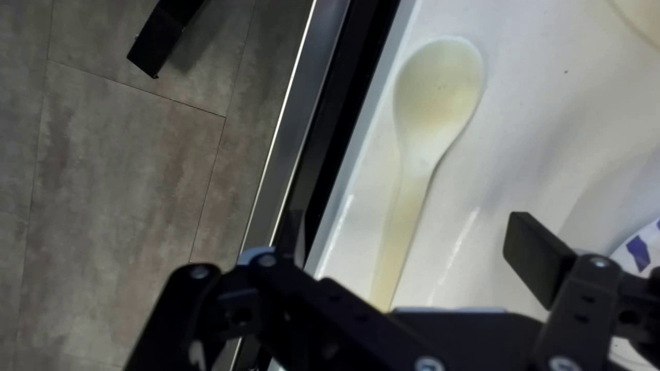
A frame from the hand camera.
Query: From this vantage point, how far off is the pale spoon located at <419, 159>? Give it in centimetres.
Result: 17.5 cm
Query: Guess how far pixel <563, 288> is from the lens. Give it in centimetres.
Result: 9.6 cm
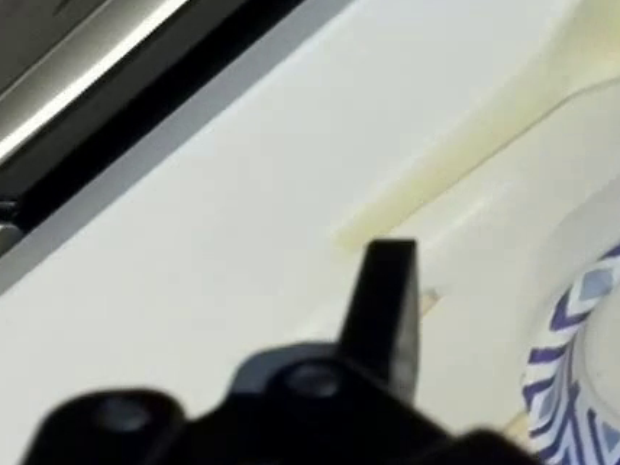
Query: From this vantage point, how far off is pixel <248, 246>? Give it in centimetres.
Result: 37.4 cm
Query: Guess how far pixel <78, 76> is from the lens. Give it in centimetres.
Result: 41.2 cm
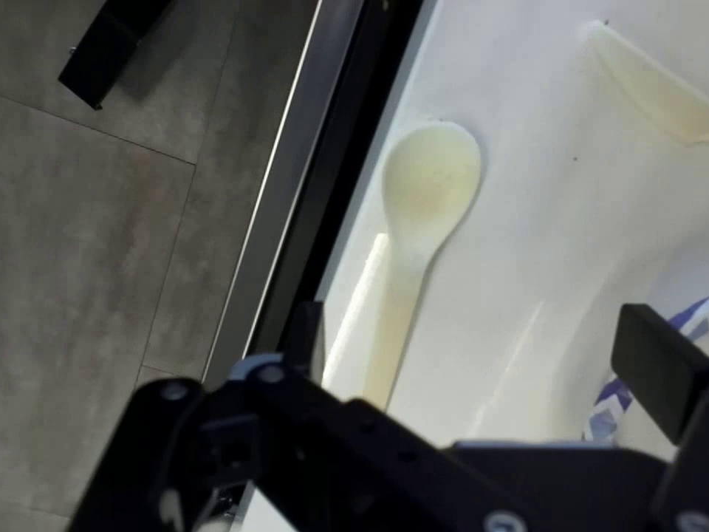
Query: From this vantage point, how far off is pixel <252, 72>? Give it in centimetres.
Result: 101.5 cm
Query: Guess how far the cream spoon located at <433, 185> is from the lens. Give it in centimetres.
Result: 21.1 cm
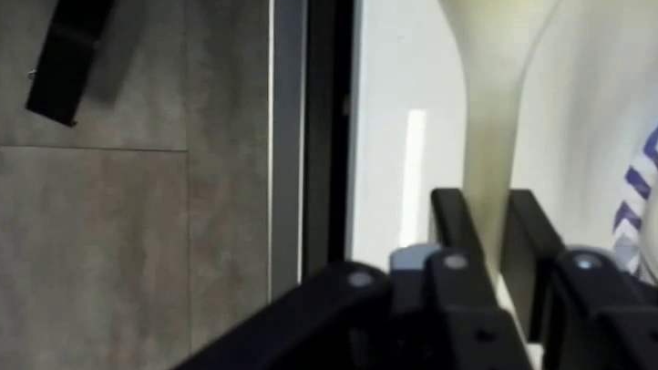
Query: From this vantage point, how far off is pixel <545, 362>? Give it in centimetres.
Result: 13.2 cm
Query: Guess how far pixel <90, 369> is from the lens. Give it in centimetres.
Result: 131.4 cm
